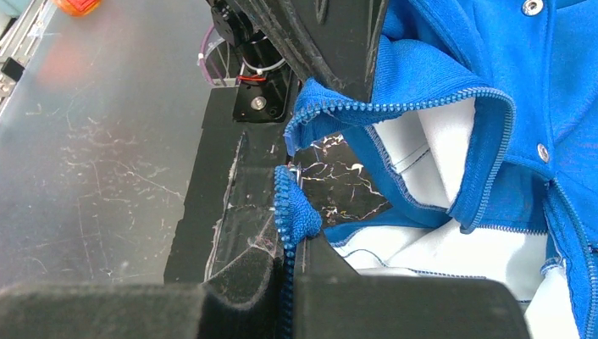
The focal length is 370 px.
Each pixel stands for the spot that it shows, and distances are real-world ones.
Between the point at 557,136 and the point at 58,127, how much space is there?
0.625m

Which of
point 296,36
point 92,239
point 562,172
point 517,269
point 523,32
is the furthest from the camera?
point 92,239

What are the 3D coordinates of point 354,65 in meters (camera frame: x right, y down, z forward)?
(0.020, -0.037, 0.131)

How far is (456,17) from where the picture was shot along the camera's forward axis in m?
0.149

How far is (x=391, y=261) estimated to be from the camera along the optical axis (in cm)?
32.5

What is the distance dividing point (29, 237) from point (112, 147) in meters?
0.153

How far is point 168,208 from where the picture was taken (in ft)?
1.453

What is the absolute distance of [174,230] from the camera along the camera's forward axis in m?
0.427

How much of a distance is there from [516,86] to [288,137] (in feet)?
0.548

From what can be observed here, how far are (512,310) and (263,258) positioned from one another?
2.70 inches

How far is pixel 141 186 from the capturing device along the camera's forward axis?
46.8 centimetres

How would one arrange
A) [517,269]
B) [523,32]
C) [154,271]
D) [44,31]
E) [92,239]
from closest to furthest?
[523,32] < [517,269] < [154,271] < [92,239] < [44,31]

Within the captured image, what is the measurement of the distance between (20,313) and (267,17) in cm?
11.6

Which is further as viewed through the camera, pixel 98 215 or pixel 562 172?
pixel 98 215

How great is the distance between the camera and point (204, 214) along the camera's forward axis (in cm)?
42.6

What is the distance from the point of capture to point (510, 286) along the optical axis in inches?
11.34

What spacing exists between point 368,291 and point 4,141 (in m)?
0.712

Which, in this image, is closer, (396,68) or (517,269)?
(396,68)

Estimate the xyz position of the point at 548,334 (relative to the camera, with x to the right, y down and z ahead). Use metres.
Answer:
(0.170, 0.112, 0.238)

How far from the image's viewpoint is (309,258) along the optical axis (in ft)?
0.305

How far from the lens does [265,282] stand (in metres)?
0.077

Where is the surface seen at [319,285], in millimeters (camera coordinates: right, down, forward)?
(2, 11, 34)
